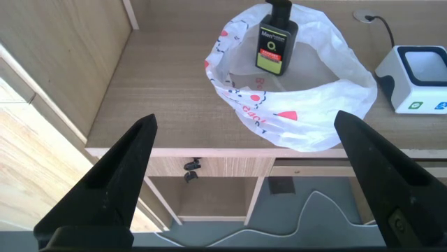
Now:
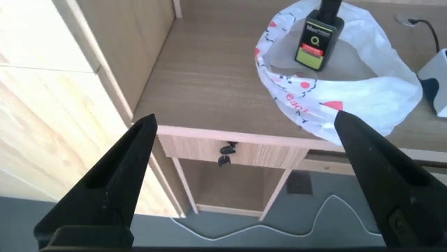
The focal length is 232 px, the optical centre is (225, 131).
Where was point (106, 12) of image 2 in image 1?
[34, 35]
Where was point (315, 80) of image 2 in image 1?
[264, 93]
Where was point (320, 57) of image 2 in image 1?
[279, 62]
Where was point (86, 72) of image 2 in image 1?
[17, 102]
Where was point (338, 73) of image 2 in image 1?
[299, 76]
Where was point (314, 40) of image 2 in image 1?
[270, 45]
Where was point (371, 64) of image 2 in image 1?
[330, 65]
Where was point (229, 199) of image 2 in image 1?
[211, 208]
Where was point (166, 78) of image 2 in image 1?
[122, 96]
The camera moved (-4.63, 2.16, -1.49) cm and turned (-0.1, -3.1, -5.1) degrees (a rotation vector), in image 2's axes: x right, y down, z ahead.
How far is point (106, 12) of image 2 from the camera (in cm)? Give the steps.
Match in image 1: (34, 35)
Lens distortion: small
Corrected for the turn = (34, 35) rotated by (0.1, 3.1, 5.1) degrees = (63, 23)
Shift in x = 63 - 106 = -43 px
Pixels from centre = 63 - 225 = -162 px
Depth = (focal length * move right - pixels from centre * move ahead) / shift = (232 * (-4.63) - (-162) * (-1.49)) / (-43) = (-1074.16 - 241.38) / (-43) = -1315.54 / (-43) = 30.6 cm
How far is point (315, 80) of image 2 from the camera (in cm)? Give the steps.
Match in image 1: (264, 93)
Lens distortion: small
Corrected for the turn = (264, 93) rotated by (0.1, 3.1, 5.1) degrees = (280, 96)
Shift in x = 280 - 315 = -35 px
Pixels from centre = 280 - 225 = 55 px
Depth = (focal length * move right - pixels from centre * move ahead) / shift = (232 * (-4.63) - 55 * (-1.49)) / (-35) = (-1074.16 - (-81.95)) / (-35) = -992.21 / (-35) = 28.3 cm
